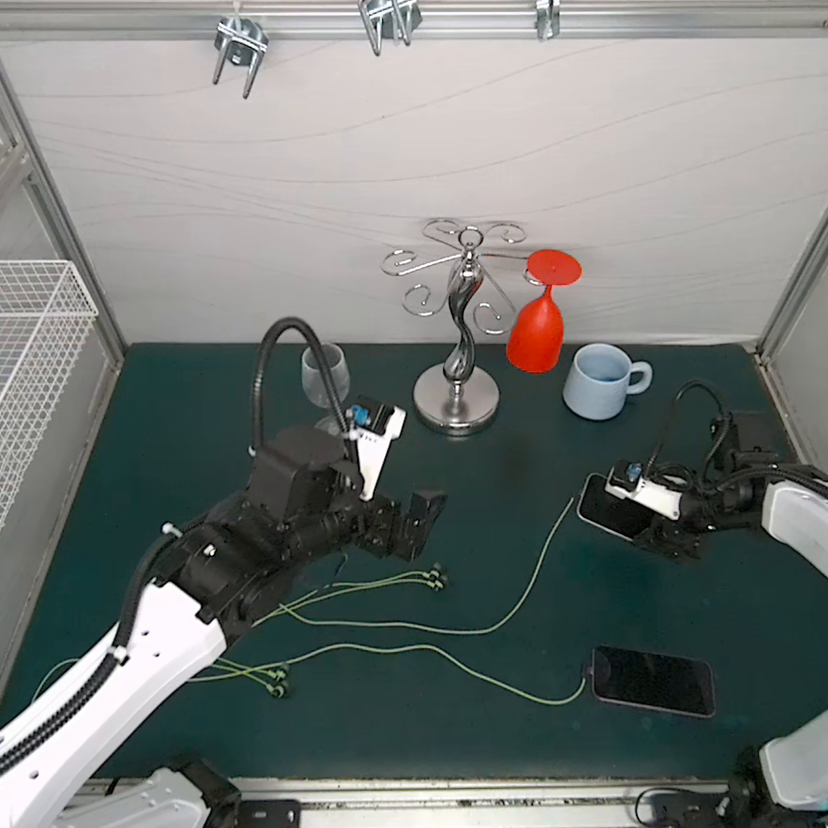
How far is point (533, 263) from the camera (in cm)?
93.4
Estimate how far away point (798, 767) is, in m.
0.618
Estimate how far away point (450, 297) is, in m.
0.974
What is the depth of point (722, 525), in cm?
78.5
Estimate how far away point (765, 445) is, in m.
0.751
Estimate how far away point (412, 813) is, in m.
0.777
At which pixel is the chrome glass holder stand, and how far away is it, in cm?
(461, 399), 115.8 cm
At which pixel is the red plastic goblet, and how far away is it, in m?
(537, 329), 0.993 m
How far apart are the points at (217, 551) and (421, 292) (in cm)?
49.3
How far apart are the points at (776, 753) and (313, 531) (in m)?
0.489
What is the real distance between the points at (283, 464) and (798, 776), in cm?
54.0
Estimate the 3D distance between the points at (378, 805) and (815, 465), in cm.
86.8
